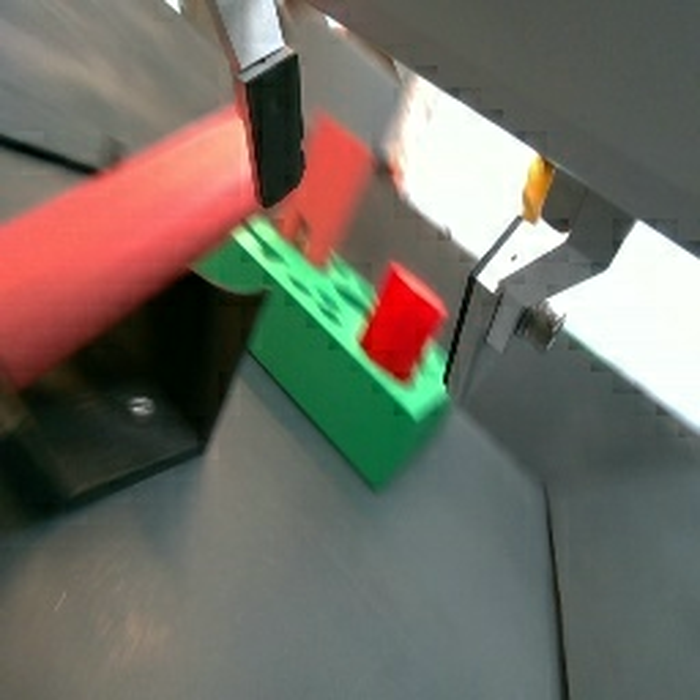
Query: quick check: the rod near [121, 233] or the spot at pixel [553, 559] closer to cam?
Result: the rod near [121, 233]
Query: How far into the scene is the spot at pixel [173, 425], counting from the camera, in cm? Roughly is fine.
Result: about 21 centimeters
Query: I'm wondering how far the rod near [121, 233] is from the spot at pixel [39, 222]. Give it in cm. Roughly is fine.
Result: about 3 centimeters
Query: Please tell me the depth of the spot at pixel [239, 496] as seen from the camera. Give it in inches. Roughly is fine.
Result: about 8 inches
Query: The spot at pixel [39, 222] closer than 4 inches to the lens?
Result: no
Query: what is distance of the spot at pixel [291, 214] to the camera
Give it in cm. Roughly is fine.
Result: about 44 centimeters
